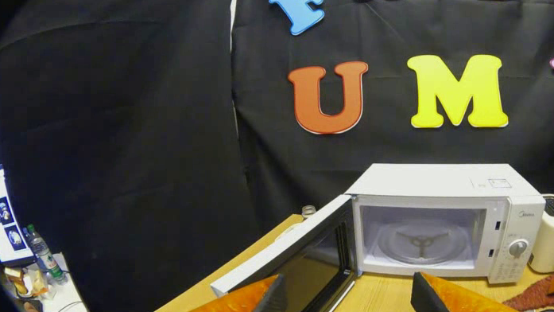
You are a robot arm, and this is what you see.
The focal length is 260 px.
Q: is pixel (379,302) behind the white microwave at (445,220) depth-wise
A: nope
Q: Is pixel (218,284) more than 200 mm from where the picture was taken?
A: yep
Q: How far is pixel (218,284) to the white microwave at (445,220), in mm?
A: 624 mm
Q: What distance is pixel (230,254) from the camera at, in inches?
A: Looks like 41.6 in.
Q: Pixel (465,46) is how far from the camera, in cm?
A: About 62.5 cm.
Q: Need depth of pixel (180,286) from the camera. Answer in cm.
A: Close to 90.8 cm.
